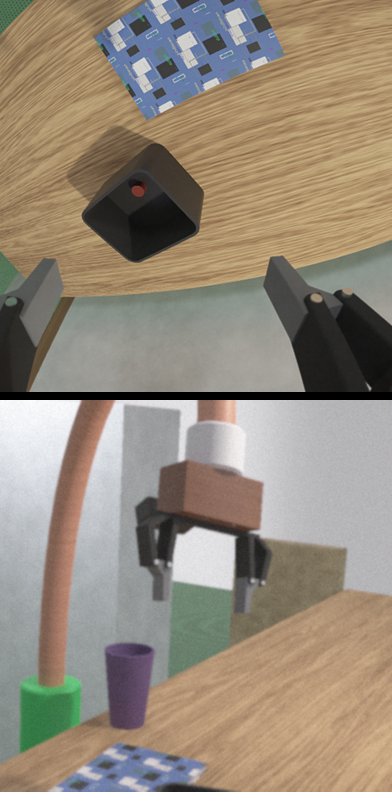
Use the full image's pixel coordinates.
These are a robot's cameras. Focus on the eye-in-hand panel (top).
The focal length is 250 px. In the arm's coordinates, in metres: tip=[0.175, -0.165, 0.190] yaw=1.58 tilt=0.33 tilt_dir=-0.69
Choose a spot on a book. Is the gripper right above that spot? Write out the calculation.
Book: at (186, 48)
Where the gripper would land: (203, 119)
Gap right in the picture ≈ -0.021 m
Gap up in the picture ≈ 0.085 m
Picture right, in the arm's axes = (cos(yaw), sin(yaw)) = (cos(1.58), sin(1.58)) = (-0.009, 1.000)
Picture up, in the arm's axes = (-sin(yaw), cos(yaw)) = (-1.000, -0.009)
Move = gap right × picture right + gap up × picture up = -0.021 × (-0.009, 1.000) + 0.085 × (-1.000, -0.009) = (-0.085, -0.022) m
New position = tip + move = (0.175, -0.165) + (-0.085, -0.022) = (0.090, -0.187) m
Distance to move = √((-0.085)² + (-0.022)²) = 0.088 m
Lined up (within 0.02 m)? 0.088 ≥ 0.02, so no
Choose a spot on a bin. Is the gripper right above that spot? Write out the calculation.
Bin: at (148, 212)
Where the gripper would land: (203, 119)
Gap right in the picture ≈ -0.071 m
Gap up in the picture ≈ -0.149 m
Picture right, in the arm's axes = (cos(yaw), sin(yaw)) = (cos(1.58), sin(1.58)) = (-0.009, 1.000)
Picture up, in the arm's axes = (-sin(yaw), cos(yaw)) = (-1.000, -0.009)
Move = gap right × picture right + gap up × picture up = -0.071 × (-0.009, 1.000) + (-0.149) × (-1.000, -0.009) = (0.150, -0.070) m
New position = tip + move = (0.175, -0.165) + (0.150, -0.070) = (0.325, -0.235) m
Distance to move = √(0.150² + (-0.070)²) = 0.166 m
Lined up (within 0.02 m)? 0.166 ≥ 0.02, so no
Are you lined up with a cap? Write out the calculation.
Cap: at (138, 188)
Where the gripper would land: (203, 119)
Gap right in the picture ≈ -0.081 m
Gap up in the picture ≈ -0.100 m
Picture right, in the arm's axes = (cos(yaw), sin(yaw)) = (cos(1.58), sin(1.58)) = (-0.009, 1.000)
Picture up, in the arm's axes = (-sin(yaw), cos(yaw)) = (-1.000, -0.009)
Move = gap right × picture right + gap up × picture up = -0.081 × (-0.009, 1.000) + (-0.100) × (-1.000, -0.009) = (0.101, -0.080) m
New position = tip + move = (0.175, -0.165) + (0.101, -0.080) = (0.276, -0.245) m
Distance to move = √(0.101² + (-0.080)²) = 0.129 m
Lined up (within 0.02 m)? 0.129 ≥ 0.02, so no
